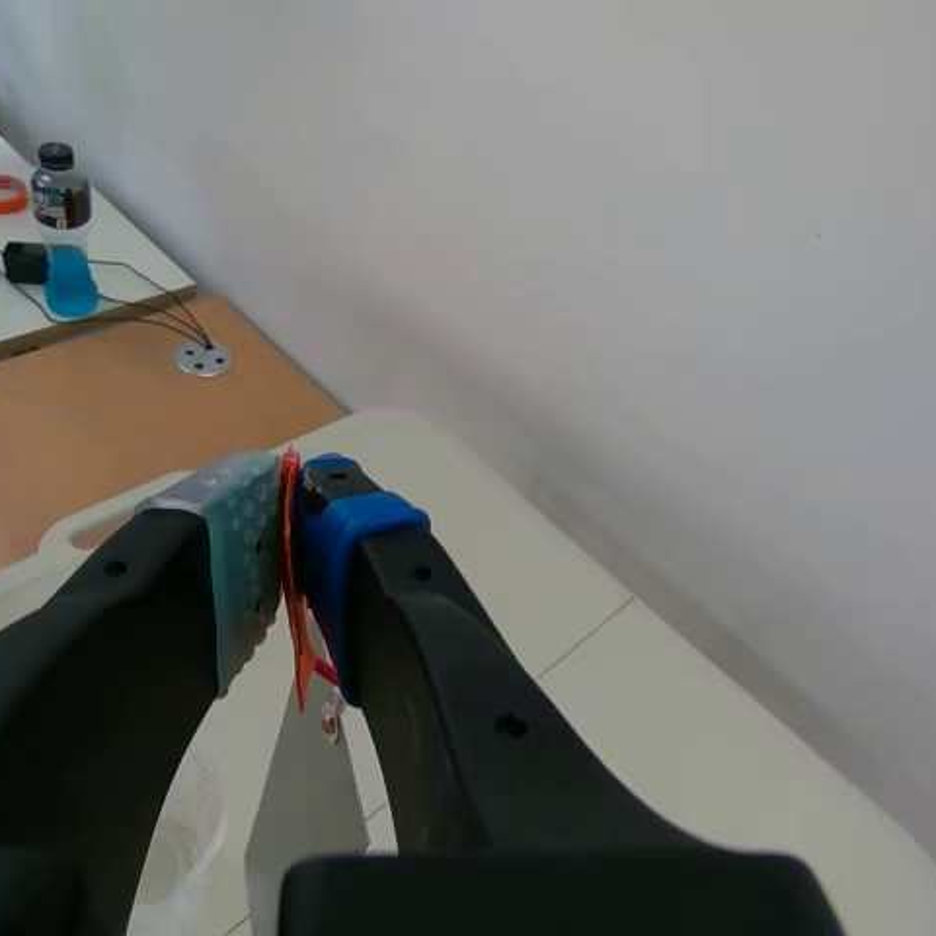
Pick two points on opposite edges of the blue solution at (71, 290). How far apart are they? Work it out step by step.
Physical size ~ 9.4 cm
Opposite edges: (71, 246), (71, 318)
Apparent size = 318 - 246 = 72 px
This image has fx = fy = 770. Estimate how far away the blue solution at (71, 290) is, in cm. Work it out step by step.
Depth = focal length * physical size / apparent size = 770 * 9.4 / 72 = 100.5 cm
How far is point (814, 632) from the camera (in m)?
0.632
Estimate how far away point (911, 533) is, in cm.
54.3
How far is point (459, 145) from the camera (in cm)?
69.9
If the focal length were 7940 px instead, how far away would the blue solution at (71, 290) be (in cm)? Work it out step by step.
Depth = focal length * physical size / apparent size = 7940 * 9.4 / 72 = 1036.6 cm
